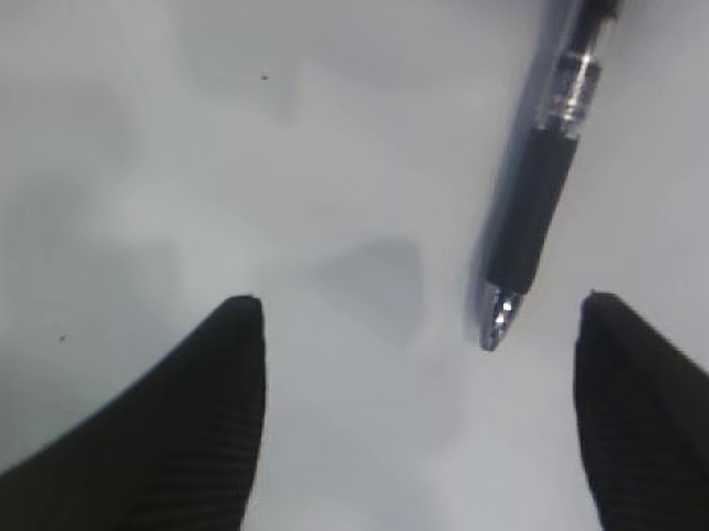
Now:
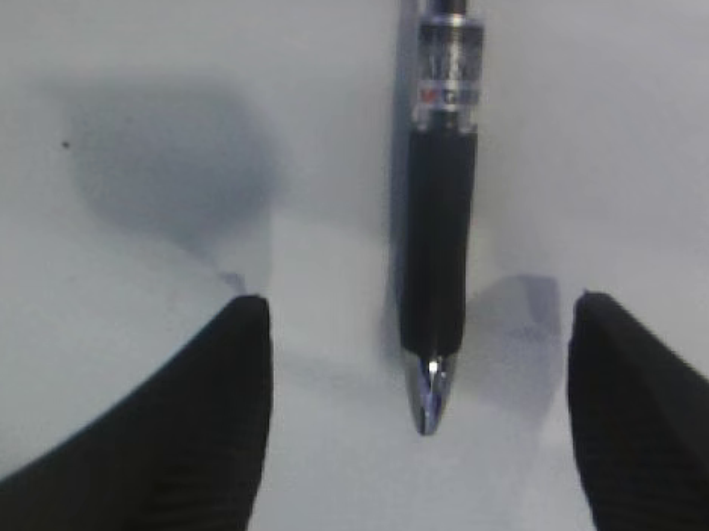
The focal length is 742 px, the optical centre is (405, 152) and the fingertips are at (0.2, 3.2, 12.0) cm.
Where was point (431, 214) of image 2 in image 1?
[534, 187]
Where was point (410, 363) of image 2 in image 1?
[489, 292]
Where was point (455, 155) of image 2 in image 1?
[560, 151]
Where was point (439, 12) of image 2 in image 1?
[575, 50]
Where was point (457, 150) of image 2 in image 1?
[562, 148]
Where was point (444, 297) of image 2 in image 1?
[528, 249]
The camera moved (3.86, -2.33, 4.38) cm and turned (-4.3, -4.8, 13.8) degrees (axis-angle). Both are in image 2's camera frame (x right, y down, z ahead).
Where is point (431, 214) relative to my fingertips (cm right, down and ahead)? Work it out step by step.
In image 1: (534, 187)
Lens distortion: small
Corrected for the turn = (534, 187) rotated by (4.3, 4.8, -13.8) degrees = (597, 92)
Shift in x = 597 − 431 = 166 px
Pixels from centre = 597 − 405 = 192 px
Depth = (focal length × move right − pixels from centre × move ahead) / shift = (742 × 3.86 − 192 × 4.38) / 166 = (2864.12 − 840.96) / 166 = 2023.16 / 166 = 12.2 cm
Right of the camera = (x − centre x) × depth / focal length = (431 − 405) × 12.2 / 742 = 0.4 cm
Down from the camera = (y − centre y) × depth / focal length = (214 − 152) × 12.2 / 742 = 1.0 cm
From the fingertips = (right, down, depth) − fingertips = (0.4, 1.0, 12.2) − (0.2, 3.2, 12.0) = (0.2, -2.2, 0.2) cm
Is that point where the fingertips would close? no
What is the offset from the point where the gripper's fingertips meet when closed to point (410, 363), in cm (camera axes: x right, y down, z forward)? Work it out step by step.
In image 1: (489, 292)
Lens distortion: small
Corrected for the turn = (489, 292) rotated by (4.3, 4.8, -13.8) degrees = (576, 206)
Shift in x = 576 − 410 = 166 px
Pixels from centre = 576 − 405 = 171 px
Depth = (focal length × move right − pixels from centre × move ahead) / shift = (742 × 3.86 − 171 × 4.38) / 166 = (2864.12 − 748.98) / 166 = 2115.14 / 166 = 12.7 cm
Right of the camera = (x − centre x) × depth / focal length = (410 − 405) × 12.7 / 742 = 0.1 cm
Down from the camera = (y − centre y) × depth / focal length = (363 − 152) × 12.7 / 742 = 3.6 cm
From the fingertips = (right, down, depth) − fingertips = (0.1, 3.6, 12.7) − (0.2, 3.2, 12.0) = (-0.1, 0.4, 0.7) cm
Is that point where the fingertips would close? yes
